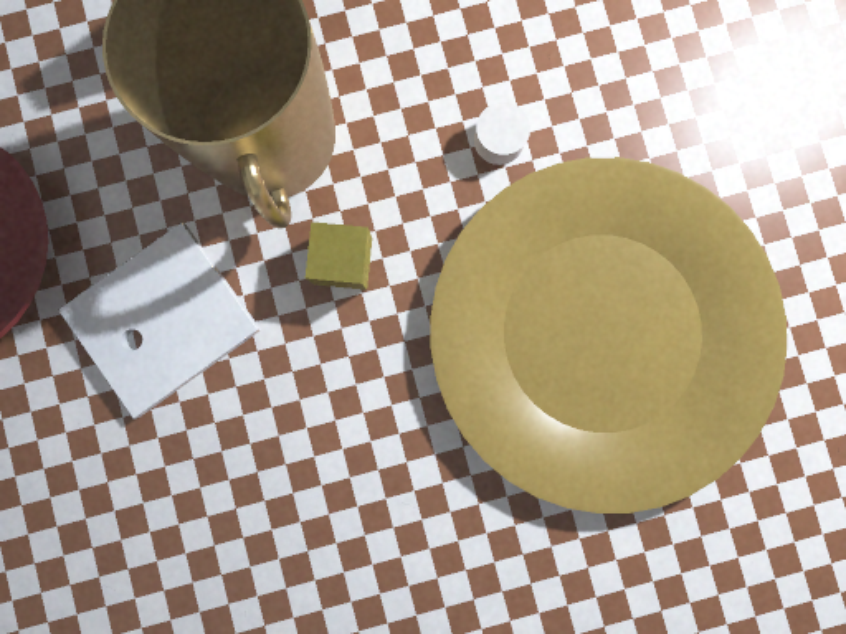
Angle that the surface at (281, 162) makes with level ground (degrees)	88
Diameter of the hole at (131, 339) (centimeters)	1.4
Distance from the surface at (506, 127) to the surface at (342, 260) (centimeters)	13.5
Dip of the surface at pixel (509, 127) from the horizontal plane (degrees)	0
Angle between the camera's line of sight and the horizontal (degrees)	86
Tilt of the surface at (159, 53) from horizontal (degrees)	88
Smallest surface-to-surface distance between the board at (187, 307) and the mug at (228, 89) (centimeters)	3.7
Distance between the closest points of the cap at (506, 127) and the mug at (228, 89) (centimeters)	9.1
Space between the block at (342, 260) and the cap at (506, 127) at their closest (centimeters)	9.1
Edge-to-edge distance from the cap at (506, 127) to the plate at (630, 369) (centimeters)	1.6
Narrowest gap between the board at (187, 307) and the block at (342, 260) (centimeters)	4.6
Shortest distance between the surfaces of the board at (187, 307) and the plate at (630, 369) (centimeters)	11.1
